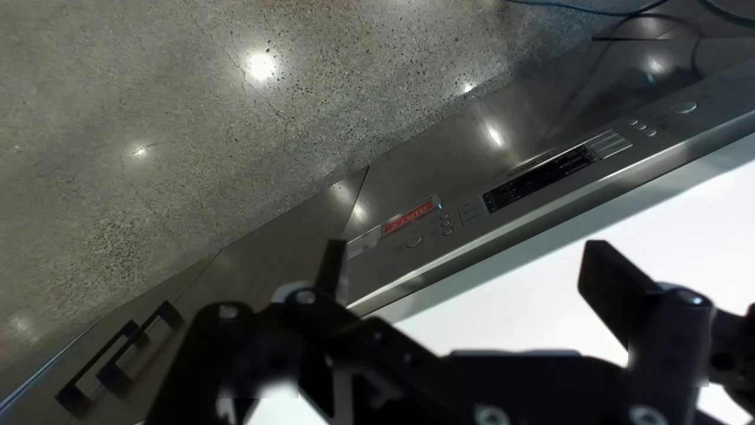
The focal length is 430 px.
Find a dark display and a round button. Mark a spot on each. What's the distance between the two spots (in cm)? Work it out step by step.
Dark display: pixel (573, 161), depth ≈ 44.8 cm
Round button: pixel (685, 107), depth ≈ 42.0 cm
Offset across the image ≈ 10.8 cm
Depth offset = 44.8 − 42.0 = 2.8 cm
Total distance = √(offset across the image² + depth offset²) = √(10.8² + 2.8²) = 11.2 cm
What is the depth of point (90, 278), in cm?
148.5
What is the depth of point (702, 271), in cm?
38.1
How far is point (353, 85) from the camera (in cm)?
116.8
